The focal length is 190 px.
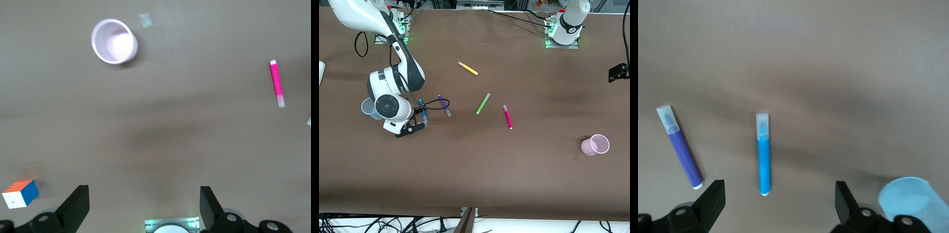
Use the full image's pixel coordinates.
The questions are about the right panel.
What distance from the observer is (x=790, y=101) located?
0.781 feet

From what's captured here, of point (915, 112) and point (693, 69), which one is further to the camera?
point (915, 112)

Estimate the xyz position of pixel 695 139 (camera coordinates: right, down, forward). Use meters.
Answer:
(-0.138, 0.031, 0.261)

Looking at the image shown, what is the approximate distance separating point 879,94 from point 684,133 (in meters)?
0.263

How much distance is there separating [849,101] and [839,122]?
30 mm

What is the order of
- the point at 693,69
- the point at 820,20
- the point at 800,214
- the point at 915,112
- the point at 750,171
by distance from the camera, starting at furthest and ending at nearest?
the point at 800,214, the point at 750,171, the point at 915,112, the point at 693,69, the point at 820,20

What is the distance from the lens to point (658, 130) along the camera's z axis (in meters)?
0.257

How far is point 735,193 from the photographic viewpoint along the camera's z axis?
0.989 feet

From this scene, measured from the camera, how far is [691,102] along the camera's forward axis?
0.786 feet

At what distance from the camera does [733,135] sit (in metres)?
0.258

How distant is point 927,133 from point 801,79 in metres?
0.189

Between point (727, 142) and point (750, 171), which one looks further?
point (750, 171)

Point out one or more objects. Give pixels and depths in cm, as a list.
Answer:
- table (832, 112): 24.3 cm

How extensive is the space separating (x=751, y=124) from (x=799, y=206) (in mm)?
163

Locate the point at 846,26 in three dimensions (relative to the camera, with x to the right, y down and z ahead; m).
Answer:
(0.057, -0.099, 0.203)

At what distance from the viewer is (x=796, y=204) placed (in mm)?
309

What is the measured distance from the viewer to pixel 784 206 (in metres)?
0.311

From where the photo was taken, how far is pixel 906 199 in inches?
11.64
